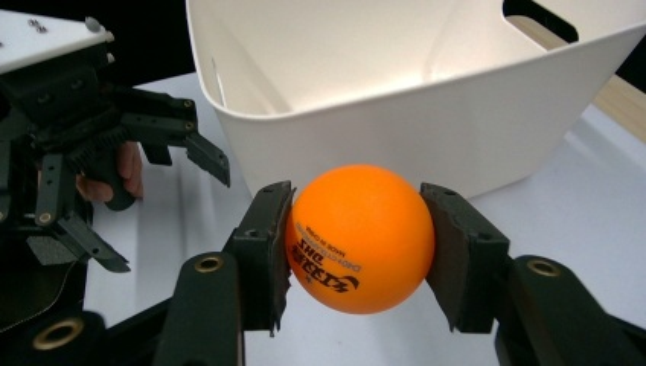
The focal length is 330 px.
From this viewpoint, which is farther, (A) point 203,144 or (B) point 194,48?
(A) point 203,144

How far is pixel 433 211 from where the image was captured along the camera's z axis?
8.9 centimetres

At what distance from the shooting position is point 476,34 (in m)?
0.320

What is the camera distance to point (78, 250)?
178 mm

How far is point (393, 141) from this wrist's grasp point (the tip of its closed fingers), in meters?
0.078

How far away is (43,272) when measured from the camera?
1.254 feet

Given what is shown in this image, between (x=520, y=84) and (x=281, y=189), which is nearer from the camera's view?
(x=281, y=189)

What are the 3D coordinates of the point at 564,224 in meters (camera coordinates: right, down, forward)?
(0.195, 0.034, 0.265)

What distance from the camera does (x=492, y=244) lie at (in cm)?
6.9

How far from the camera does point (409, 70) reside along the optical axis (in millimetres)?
368

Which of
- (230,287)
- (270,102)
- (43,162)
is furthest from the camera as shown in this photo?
(270,102)

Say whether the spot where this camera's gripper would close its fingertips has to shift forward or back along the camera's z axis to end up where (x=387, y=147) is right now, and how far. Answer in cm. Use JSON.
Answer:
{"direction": "forward", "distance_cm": 7.0}

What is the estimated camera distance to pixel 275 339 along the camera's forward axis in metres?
0.228

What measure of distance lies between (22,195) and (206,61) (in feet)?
0.423

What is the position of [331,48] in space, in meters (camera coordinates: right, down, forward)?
(0.009, -0.131, 0.322)

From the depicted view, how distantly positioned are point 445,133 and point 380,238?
13.0 centimetres

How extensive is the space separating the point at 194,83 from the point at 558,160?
0.401 meters

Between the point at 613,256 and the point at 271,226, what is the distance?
0.951ft

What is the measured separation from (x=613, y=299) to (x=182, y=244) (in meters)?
0.325

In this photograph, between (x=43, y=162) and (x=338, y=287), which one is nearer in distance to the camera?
(x=338, y=287)

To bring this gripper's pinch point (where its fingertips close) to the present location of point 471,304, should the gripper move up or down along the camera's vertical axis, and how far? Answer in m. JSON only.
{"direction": "down", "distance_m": 0.020}

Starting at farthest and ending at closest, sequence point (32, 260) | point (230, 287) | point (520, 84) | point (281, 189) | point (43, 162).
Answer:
1. point (32, 260)
2. point (43, 162)
3. point (520, 84)
4. point (281, 189)
5. point (230, 287)

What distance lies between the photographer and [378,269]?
3.02 inches

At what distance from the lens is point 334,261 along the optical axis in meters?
0.077

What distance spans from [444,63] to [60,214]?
1.189ft

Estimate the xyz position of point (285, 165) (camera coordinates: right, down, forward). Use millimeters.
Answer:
(-19, -9, 175)

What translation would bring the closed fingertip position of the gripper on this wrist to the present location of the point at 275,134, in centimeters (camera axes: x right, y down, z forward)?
(-3.1, -2.8, 4.0)
